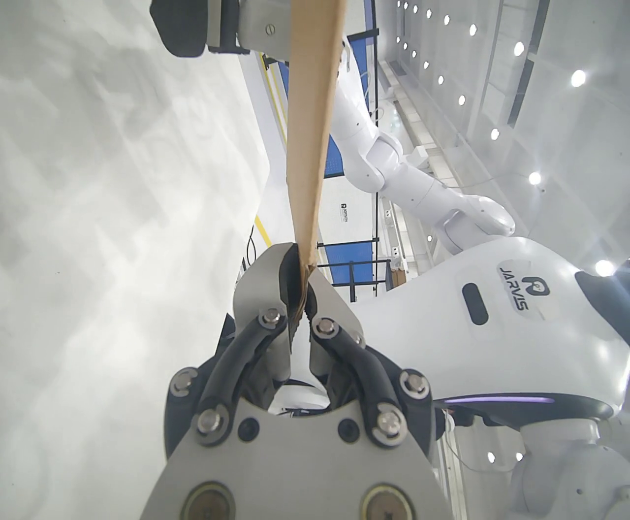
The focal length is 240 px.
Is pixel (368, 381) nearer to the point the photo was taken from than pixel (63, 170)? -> Yes.
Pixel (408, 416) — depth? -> 6.3 cm.
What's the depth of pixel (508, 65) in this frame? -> 328.3 cm.
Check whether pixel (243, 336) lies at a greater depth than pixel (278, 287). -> No.
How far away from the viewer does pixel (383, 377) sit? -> 7.1 cm.
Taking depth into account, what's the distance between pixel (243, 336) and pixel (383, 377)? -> 4.8 cm.
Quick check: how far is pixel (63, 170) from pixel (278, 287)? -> 21.3 cm.
